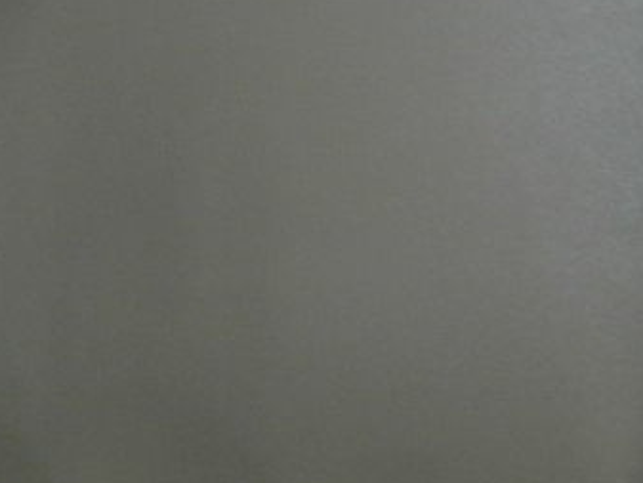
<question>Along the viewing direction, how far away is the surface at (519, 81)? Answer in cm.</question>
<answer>I'd estimate 38.6 centimetres.</answer>
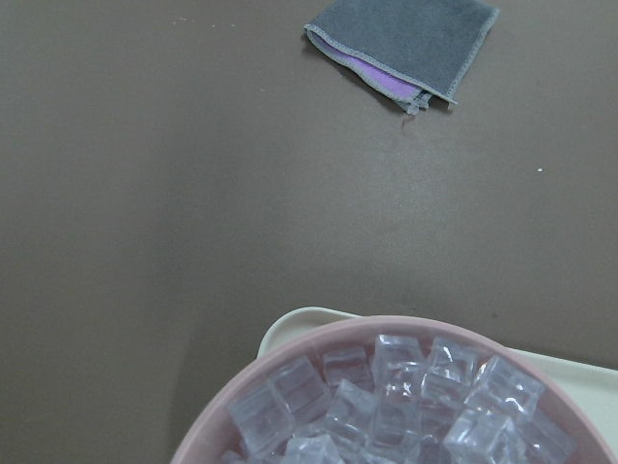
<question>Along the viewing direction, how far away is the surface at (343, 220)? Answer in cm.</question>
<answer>I'd estimate 32.5 centimetres.</answer>
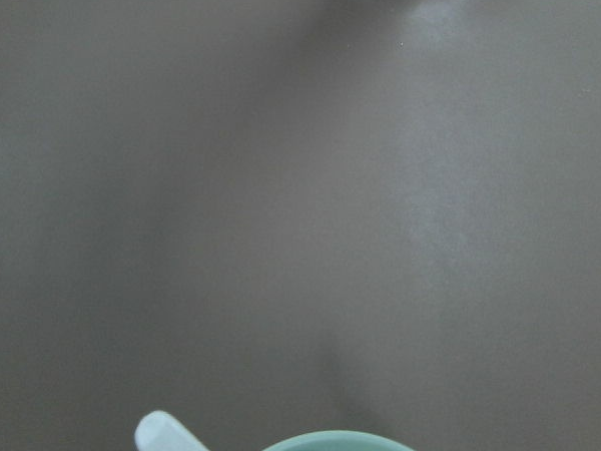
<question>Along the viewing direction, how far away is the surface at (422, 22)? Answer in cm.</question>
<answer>I'd estimate 37.9 centimetres.</answer>
